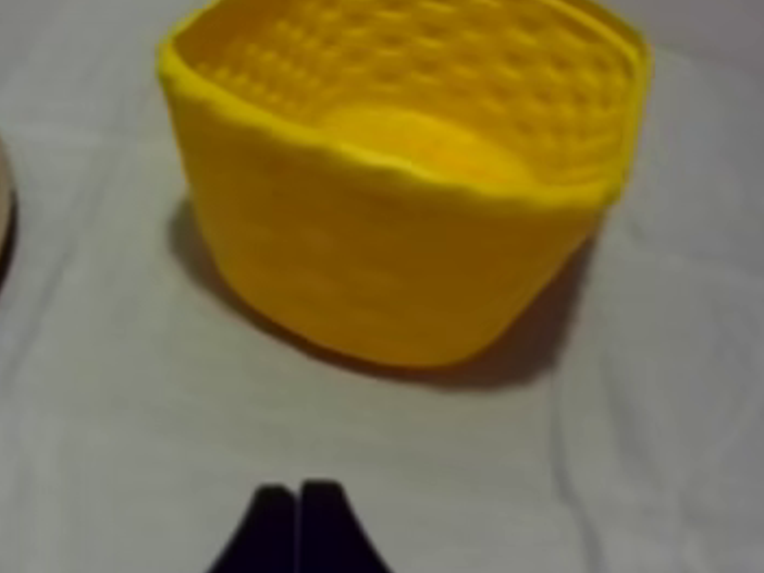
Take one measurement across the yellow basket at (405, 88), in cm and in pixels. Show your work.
True size ≈ 16.0 cm
Edge pixels: (161, 79), (601, 211)
Size in pixels = √((601 − 161)² + (211 − 79)²) = 459 px
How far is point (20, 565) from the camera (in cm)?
26.3
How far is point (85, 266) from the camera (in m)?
0.366
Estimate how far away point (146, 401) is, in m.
0.319
